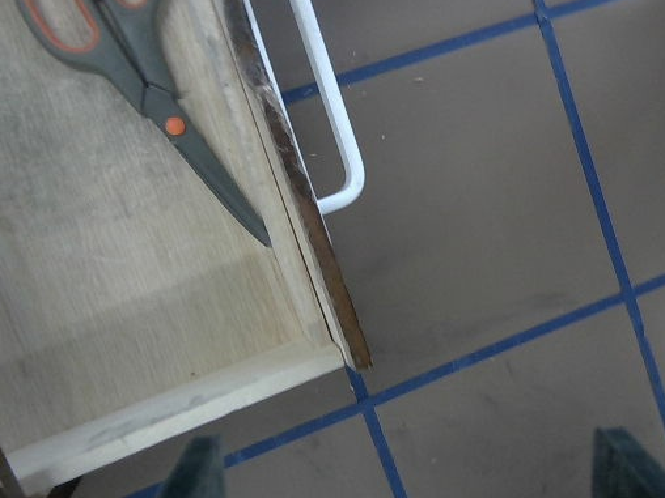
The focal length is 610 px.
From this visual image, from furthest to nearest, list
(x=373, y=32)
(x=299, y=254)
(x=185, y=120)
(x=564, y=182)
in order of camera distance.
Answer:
(x=564, y=182)
(x=373, y=32)
(x=185, y=120)
(x=299, y=254)

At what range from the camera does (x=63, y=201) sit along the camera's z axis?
317mm

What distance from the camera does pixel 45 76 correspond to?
31.1 centimetres

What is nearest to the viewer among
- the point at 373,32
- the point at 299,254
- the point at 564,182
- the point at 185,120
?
the point at 299,254

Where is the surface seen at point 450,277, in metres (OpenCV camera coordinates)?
(0.094, 0.023, 0.480)

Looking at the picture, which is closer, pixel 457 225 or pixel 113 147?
pixel 113 147

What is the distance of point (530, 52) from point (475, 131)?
0.252ft

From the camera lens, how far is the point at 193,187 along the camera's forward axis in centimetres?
32.9

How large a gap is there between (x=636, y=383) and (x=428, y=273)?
208mm

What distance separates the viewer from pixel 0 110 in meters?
0.308

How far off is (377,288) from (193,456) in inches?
13.54

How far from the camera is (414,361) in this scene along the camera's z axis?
483 millimetres

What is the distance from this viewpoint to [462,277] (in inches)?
18.94

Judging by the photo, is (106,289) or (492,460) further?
(492,460)

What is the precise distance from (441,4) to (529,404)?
328mm

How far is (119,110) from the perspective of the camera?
319 mm

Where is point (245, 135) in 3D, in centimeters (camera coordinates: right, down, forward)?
(-4.1, -5.4, 29.0)

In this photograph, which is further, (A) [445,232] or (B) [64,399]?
(A) [445,232]

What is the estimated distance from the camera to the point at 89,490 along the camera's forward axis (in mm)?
460

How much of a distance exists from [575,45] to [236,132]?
0.318 m

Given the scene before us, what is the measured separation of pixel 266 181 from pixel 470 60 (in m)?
0.250

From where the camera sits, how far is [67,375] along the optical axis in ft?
1.058

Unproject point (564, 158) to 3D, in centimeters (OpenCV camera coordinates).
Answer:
(18.8, -7.3, 48.2)
